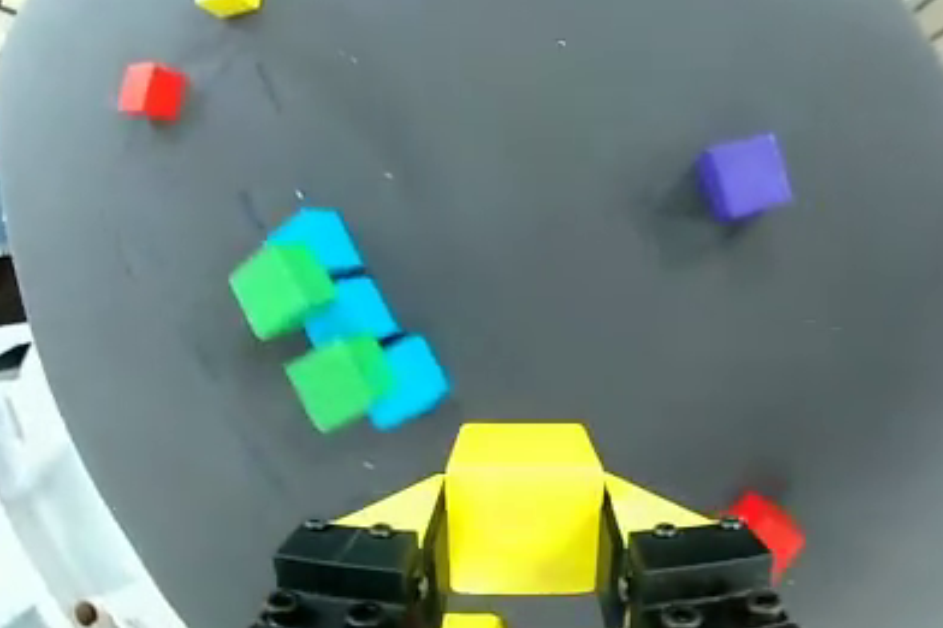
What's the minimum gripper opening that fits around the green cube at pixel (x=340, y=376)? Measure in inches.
About 1.1 inches.
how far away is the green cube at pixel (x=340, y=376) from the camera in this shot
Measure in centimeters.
About 18.5 centimeters.
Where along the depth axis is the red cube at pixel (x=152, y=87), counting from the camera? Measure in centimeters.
23.0 centimeters from the camera.
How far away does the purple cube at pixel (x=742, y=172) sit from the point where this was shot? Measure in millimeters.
About 187 millimeters.
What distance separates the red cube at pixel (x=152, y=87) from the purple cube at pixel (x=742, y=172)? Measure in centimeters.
Best guess: 32.5 centimeters.
